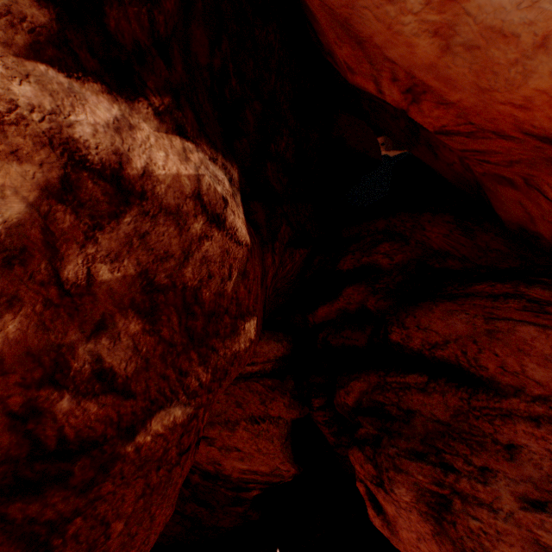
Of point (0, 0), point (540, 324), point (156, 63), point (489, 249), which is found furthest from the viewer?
point (489, 249)

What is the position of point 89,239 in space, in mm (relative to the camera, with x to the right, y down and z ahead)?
(-1936, -380, 2861)

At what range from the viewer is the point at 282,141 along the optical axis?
22.3 ft

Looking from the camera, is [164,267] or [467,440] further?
[467,440]

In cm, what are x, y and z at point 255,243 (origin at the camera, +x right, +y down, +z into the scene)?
(-44, -70, 594)

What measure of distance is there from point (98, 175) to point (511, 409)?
7.55 metres

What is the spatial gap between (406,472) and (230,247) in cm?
581

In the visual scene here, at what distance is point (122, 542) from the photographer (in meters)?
4.13

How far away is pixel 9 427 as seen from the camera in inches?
94.2

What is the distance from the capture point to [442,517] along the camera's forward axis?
5.27 metres

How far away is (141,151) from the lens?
343 cm

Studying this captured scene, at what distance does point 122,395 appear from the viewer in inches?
129

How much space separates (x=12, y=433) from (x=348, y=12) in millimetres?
5869

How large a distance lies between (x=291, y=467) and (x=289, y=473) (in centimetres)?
21

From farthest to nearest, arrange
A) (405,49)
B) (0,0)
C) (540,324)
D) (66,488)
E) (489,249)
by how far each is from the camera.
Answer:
(489,249) > (540,324) > (405,49) > (66,488) > (0,0)

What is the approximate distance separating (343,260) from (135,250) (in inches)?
258

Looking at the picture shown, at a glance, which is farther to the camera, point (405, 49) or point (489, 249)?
point (489, 249)

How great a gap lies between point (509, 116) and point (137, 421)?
5992 mm

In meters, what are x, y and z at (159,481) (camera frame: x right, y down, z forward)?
(-1.81, 3.21, 4.31)

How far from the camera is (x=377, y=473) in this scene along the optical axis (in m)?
6.34

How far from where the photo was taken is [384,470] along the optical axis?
6.00 meters

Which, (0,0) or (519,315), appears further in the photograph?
(519,315)

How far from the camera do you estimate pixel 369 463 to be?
6574 millimetres
